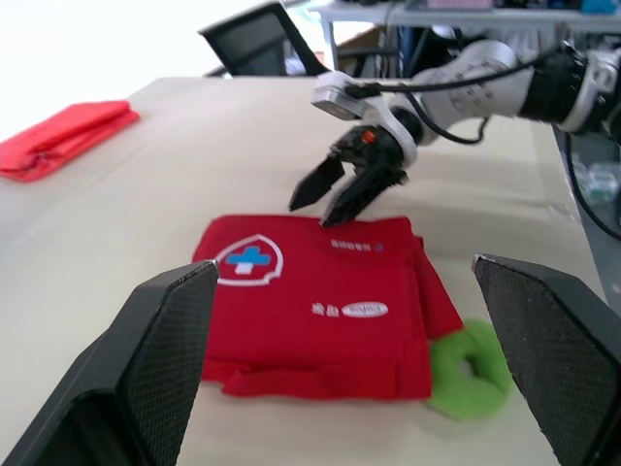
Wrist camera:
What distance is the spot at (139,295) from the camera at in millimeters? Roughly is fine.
73 millimeters.
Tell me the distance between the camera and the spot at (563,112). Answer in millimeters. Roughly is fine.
308 millimeters.
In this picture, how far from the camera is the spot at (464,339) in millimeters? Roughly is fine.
265 millimeters.
